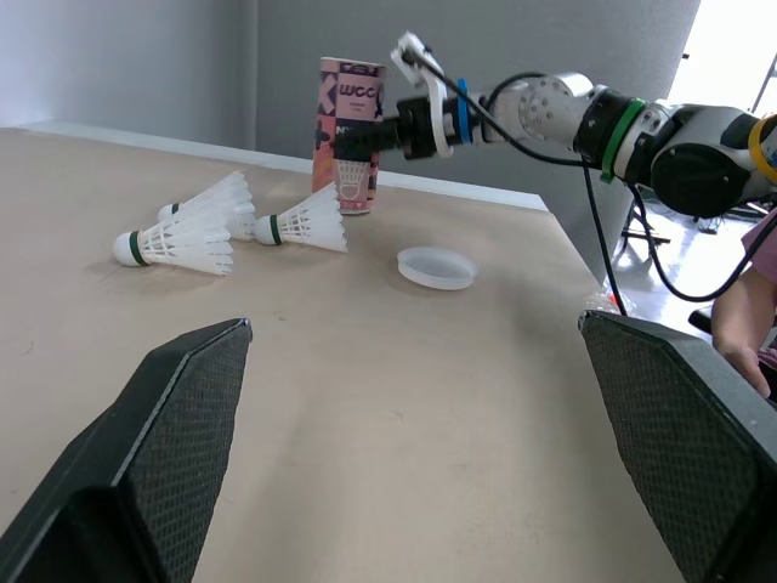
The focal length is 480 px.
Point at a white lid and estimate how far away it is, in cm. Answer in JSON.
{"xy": [438, 267], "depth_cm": 43.1}
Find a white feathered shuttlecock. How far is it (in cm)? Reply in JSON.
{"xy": [313, 221], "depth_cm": 43.0}
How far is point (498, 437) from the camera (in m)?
0.247
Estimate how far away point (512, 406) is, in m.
0.272
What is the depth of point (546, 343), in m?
0.341
